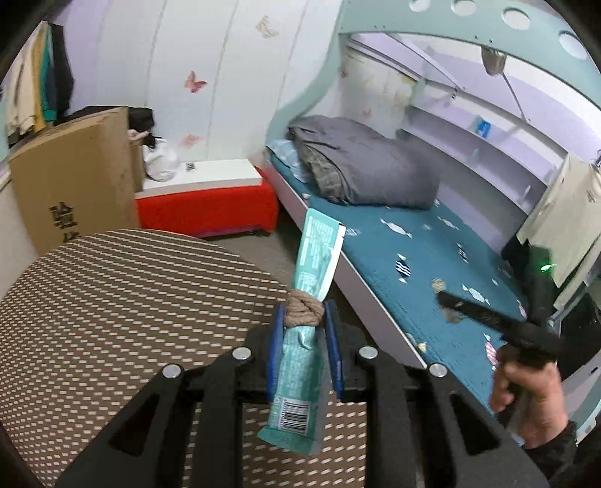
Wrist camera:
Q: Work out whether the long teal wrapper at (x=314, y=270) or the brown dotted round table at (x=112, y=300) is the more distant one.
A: The brown dotted round table is deeper.
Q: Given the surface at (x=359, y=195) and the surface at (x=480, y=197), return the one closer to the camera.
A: The surface at (x=359, y=195) is nearer.
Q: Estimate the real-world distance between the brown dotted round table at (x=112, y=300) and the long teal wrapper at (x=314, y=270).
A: Approximately 9.7 inches.
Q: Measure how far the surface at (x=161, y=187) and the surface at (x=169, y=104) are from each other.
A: It's about 19.4 inches.
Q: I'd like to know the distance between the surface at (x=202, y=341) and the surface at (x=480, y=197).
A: I'd say 69.7 inches.
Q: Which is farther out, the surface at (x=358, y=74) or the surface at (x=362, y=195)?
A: Looks like the surface at (x=358, y=74).
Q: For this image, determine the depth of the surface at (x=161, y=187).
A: Roughly 37.5 inches.
